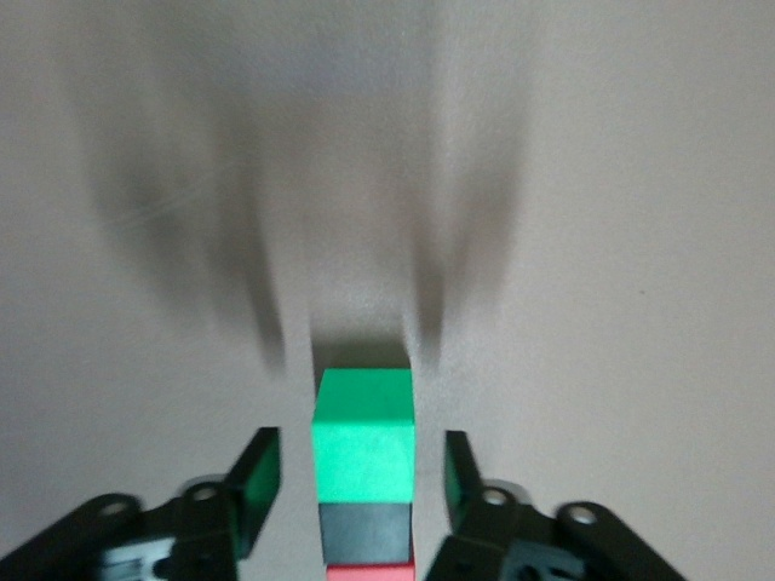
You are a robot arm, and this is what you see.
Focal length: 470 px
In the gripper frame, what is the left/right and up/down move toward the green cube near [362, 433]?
0.002 m right, 0.021 m up.
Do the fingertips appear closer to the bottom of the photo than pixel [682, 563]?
No.
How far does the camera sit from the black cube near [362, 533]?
Approximately 0.157 m.
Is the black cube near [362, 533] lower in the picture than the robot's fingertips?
Yes.
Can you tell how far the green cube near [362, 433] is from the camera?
Approximately 0.145 m.
